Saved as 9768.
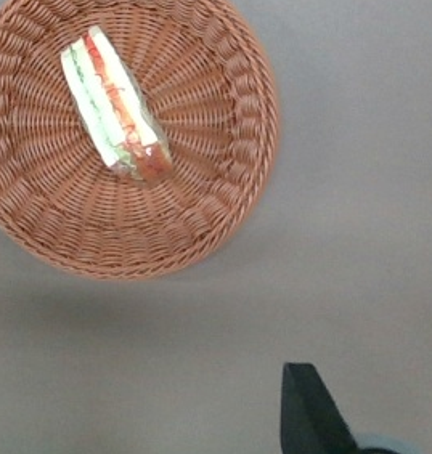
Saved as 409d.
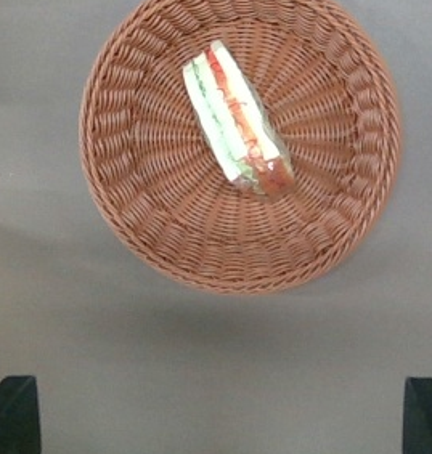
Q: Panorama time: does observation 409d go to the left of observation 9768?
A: Yes
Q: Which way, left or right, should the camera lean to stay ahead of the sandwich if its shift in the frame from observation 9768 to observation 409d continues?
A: Right
